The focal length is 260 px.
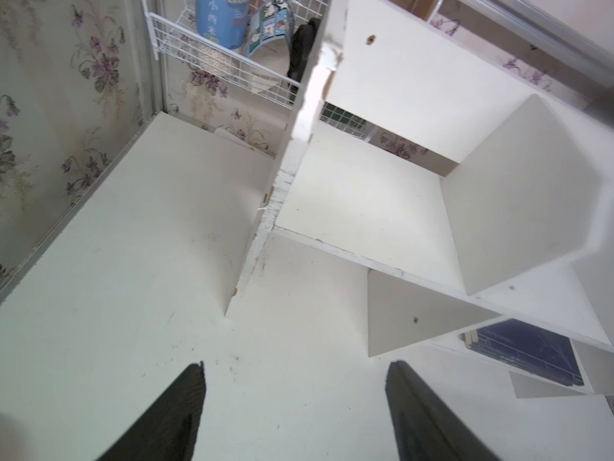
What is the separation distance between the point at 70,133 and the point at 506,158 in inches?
22.66

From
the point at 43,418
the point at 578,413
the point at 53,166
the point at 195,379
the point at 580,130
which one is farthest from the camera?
the point at 578,413

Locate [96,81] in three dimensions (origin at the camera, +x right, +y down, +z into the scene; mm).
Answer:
(-340, -226, 403)

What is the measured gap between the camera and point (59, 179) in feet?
1.287

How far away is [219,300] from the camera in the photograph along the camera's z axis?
397 mm

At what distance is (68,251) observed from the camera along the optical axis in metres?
0.354

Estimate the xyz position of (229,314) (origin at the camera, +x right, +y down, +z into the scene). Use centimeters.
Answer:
(-11.6, 11.7, 38.2)

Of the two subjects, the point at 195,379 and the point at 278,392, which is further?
the point at 278,392

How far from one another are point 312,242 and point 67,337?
0.336 meters

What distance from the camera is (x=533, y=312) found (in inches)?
10.10

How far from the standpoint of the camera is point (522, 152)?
9.46 inches

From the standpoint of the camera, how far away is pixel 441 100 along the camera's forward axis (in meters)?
0.254

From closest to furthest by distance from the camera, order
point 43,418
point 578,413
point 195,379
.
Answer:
point 195,379
point 43,418
point 578,413

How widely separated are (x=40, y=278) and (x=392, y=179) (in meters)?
0.460

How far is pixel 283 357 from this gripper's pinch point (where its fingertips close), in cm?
32.4

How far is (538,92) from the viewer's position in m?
0.233

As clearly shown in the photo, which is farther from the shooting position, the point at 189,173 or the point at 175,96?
the point at 175,96

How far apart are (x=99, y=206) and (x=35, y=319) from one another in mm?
166

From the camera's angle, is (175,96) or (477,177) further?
(175,96)

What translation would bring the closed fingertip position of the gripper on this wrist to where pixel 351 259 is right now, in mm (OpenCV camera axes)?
(40, -27, 123)

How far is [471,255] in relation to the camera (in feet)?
0.828

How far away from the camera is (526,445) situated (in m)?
0.468

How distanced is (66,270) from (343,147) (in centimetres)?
39.8

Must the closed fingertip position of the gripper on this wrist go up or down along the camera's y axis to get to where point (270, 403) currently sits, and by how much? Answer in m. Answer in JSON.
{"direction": "down", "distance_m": 0.173}

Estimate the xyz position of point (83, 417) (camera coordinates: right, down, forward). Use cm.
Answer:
(-25.1, 19.6, 28.2)

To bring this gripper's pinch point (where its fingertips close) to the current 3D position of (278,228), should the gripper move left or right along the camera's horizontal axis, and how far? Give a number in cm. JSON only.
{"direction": "left", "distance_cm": 2.0}

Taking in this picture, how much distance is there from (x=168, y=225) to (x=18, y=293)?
19.1 cm
